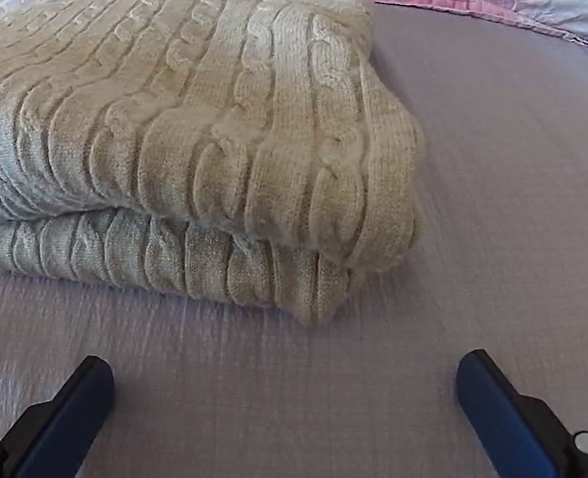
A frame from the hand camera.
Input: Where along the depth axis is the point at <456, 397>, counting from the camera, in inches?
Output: around 3.8 in
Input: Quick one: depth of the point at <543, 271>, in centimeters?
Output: around 11.9 cm
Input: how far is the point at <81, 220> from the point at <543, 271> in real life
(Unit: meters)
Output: around 0.147 m
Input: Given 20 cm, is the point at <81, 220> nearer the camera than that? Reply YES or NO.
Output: YES
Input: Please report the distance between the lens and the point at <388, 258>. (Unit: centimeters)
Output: around 9.0 cm
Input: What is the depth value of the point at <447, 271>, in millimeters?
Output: around 120 mm
